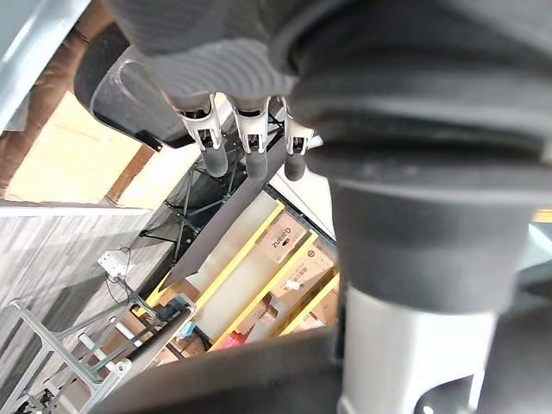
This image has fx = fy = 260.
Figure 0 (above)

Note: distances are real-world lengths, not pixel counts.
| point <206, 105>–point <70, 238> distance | 157 cm. |
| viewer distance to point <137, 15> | 6 cm. |
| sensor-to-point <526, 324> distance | 10 cm. |
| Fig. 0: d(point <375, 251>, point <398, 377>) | 4 cm. |
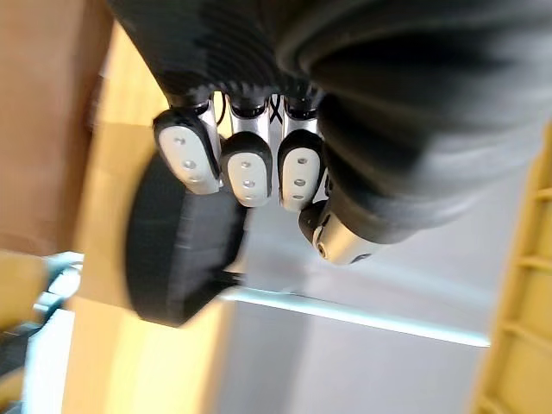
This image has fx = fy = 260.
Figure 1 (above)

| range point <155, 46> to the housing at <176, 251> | 13 cm. |
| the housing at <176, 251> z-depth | 18 cm. |
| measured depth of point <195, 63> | 7 cm. |
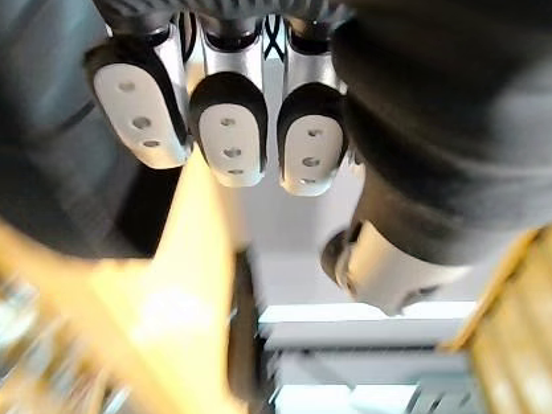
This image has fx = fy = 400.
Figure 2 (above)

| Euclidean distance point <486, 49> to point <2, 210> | 26 cm. |
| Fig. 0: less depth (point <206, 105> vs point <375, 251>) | Point <375, 251>. |
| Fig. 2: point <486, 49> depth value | 5 cm. |
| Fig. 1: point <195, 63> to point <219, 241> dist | 26 cm. |
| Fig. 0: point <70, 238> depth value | 128 cm. |
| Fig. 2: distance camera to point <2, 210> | 23 cm. |
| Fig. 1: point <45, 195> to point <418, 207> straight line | 47 cm. |
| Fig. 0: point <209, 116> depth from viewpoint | 13 cm. |
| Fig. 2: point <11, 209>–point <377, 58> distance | 24 cm. |
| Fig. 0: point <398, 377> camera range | 7 cm. |
